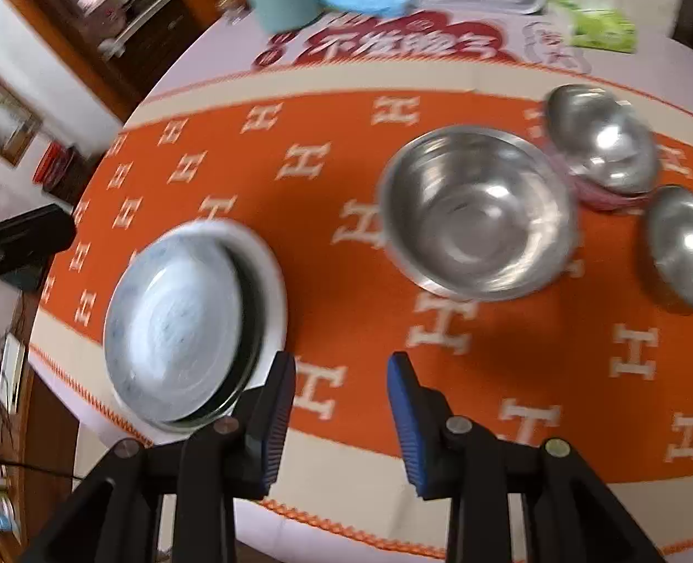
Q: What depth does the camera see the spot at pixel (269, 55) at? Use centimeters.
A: ~45.9 centimeters
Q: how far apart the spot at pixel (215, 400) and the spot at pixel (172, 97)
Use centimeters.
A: ~54.9 centimeters
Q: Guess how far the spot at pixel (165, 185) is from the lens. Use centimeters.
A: ~39.6 centimeters
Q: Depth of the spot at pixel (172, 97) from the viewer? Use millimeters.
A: ~496 millimeters
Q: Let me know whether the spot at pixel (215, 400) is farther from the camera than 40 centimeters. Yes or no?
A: No
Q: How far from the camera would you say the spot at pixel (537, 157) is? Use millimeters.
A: ~226 millimeters
